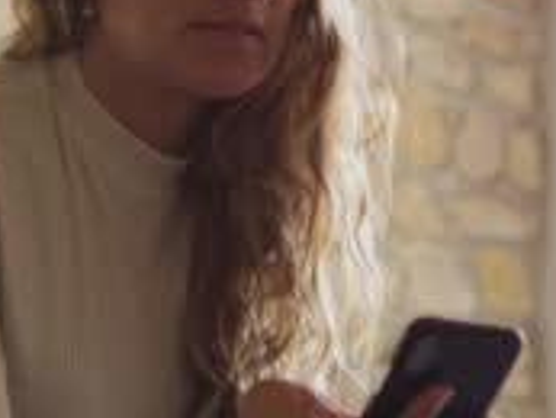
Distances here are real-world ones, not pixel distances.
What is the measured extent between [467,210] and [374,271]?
1.86 metres

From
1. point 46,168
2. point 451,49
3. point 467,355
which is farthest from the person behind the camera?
point 451,49

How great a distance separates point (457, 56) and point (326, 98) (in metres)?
2.03

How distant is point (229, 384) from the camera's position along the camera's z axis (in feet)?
5.32

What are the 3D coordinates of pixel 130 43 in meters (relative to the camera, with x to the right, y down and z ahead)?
(-0.12, -0.13, 1.68)

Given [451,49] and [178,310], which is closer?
[178,310]

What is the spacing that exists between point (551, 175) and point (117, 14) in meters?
2.46

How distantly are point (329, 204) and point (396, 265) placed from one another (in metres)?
1.78

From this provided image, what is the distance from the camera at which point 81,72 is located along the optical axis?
171cm

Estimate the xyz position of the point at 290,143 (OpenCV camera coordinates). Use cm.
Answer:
(1, -6, 177)

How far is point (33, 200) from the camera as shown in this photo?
62.0 inches

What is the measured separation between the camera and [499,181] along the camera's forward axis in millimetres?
3918

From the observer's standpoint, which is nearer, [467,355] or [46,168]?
[467,355]

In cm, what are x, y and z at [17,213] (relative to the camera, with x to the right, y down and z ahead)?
(-19, 0, 155)

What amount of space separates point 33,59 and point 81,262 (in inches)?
8.6

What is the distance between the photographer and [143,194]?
166 centimetres

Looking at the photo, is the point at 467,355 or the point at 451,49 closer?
the point at 467,355

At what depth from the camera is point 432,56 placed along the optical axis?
376cm

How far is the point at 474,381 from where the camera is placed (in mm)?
1186

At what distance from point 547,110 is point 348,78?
2281 millimetres

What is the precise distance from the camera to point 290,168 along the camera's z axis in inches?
69.3

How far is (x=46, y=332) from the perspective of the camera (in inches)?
60.7

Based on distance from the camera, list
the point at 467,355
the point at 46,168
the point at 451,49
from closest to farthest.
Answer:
the point at 467,355, the point at 46,168, the point at 451,49
